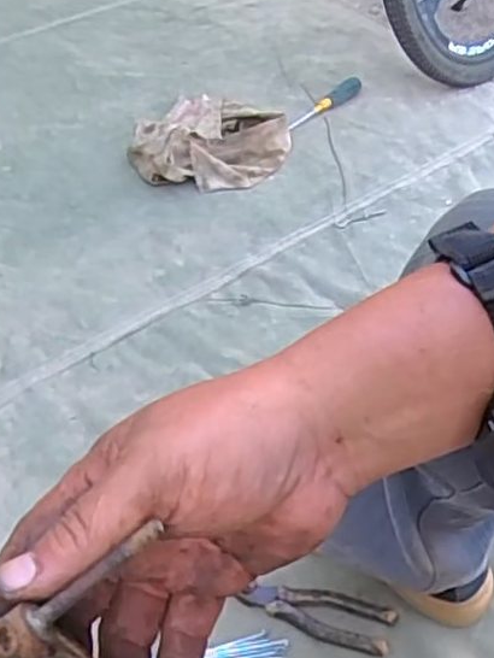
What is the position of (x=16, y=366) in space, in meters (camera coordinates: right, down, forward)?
(-0.289, 0.047, 0.952)

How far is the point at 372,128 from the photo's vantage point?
4.265 ft

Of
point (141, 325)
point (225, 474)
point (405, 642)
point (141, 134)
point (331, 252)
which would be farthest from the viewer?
point (141, 134)

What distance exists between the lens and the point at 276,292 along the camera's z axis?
1.062 m

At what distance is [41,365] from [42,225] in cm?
29.7

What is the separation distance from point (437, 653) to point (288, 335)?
43.5 centimetres

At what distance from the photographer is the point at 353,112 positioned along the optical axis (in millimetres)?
1337

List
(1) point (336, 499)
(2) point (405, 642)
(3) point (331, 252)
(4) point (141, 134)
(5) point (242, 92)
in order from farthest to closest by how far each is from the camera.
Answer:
(5) point (242, 92) > (4) point (141, 134) > (3) point (331, 252) > (2) point (405, 642) > (1) point (336, 499)

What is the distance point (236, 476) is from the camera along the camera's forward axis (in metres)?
0.244

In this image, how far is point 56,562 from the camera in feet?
0.781

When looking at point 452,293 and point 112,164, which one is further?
point 112,164

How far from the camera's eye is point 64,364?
0.953 m

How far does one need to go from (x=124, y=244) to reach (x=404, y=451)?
0.903 meters

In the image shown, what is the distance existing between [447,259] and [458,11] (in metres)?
1.457

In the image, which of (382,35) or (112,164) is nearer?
(112,164)

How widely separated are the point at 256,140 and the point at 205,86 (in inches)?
10.28

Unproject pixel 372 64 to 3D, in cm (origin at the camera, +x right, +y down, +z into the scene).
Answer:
(24.9, -52.3, 145.0)

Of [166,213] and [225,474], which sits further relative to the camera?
[166,213]

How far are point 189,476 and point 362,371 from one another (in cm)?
7.4

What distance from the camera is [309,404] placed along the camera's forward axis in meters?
0.263

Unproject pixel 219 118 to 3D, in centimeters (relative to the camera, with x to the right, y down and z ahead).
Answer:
(-4.6, -35.9, 126.5)

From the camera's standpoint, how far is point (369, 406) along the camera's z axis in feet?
0.892

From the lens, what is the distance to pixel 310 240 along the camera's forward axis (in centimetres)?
109.8
